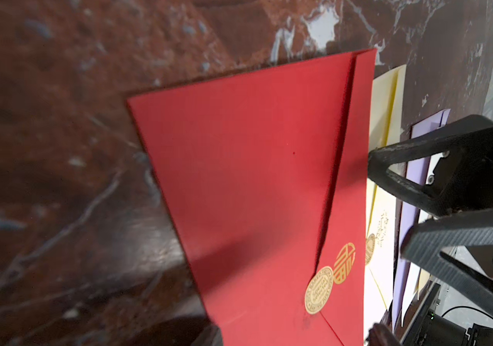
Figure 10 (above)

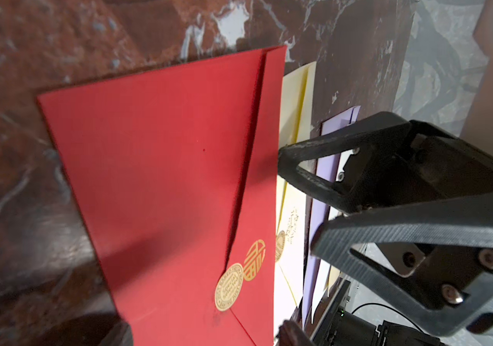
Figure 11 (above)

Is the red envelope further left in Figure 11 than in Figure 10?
yes

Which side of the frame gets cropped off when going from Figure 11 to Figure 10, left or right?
right

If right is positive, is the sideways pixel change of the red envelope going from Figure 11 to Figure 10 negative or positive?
positive

